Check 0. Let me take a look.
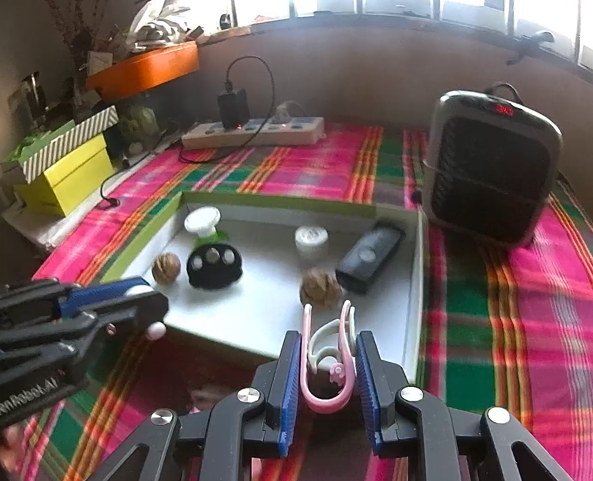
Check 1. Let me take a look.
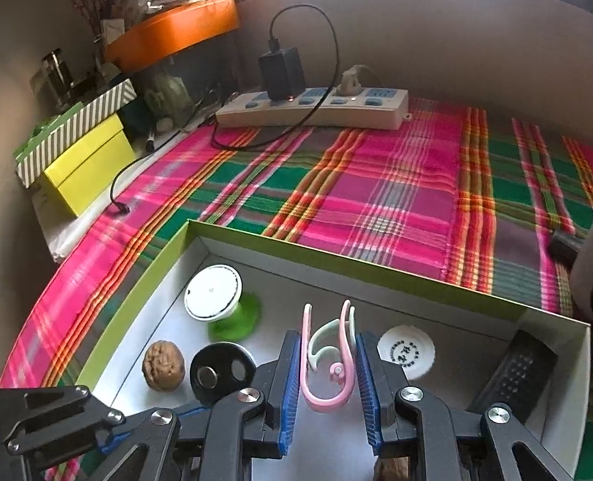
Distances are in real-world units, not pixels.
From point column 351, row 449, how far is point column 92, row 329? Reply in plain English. That's roughly 219 millimeters.
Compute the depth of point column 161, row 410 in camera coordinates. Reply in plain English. Its depth is about 67 millimeters.
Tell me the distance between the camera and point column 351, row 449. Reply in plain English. That's 103 millimeters.
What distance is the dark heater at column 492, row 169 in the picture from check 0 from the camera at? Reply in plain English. It's roughly 186 millimeters from the lens.
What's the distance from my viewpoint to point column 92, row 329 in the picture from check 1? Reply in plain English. Close to 193 millimeters.
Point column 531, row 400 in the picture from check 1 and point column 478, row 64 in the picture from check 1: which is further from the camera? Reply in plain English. Point column 478, row 64 in the picture from check 1 is farther.
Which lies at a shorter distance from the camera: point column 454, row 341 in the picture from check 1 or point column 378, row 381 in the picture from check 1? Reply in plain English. Point column 378, row 381 in the picture from check 1 is the nearer one.
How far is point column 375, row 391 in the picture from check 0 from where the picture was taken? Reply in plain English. The depth is 74 millimeters.
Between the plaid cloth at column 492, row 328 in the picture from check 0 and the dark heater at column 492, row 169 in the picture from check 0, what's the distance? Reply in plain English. Around 125 millimeters, point to point.
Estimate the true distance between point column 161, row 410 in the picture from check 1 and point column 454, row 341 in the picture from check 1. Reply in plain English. Roughly 133 millimeters.
